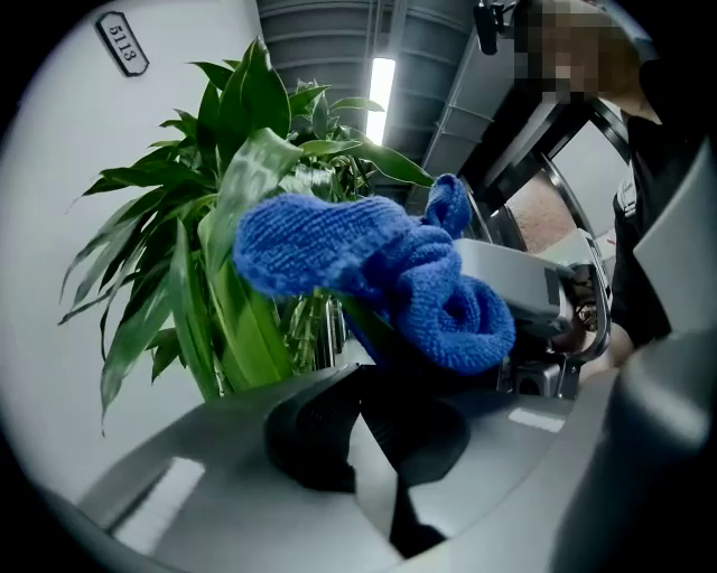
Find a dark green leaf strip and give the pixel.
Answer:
(364,330)

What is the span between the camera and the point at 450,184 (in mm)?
75

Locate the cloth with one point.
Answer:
(370,270)

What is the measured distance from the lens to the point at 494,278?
0.212 ft

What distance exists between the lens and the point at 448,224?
0.250ft

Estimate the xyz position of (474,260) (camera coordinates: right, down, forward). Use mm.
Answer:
(54, -10, 69)

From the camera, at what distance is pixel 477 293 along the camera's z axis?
0.053 meters

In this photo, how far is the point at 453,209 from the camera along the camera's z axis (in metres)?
0.074

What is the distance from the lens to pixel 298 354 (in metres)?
0.293

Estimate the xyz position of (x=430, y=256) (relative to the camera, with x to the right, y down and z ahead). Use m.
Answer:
(0.024, -0.008, 0.053)

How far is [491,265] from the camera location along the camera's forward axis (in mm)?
66

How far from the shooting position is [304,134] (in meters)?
0.258
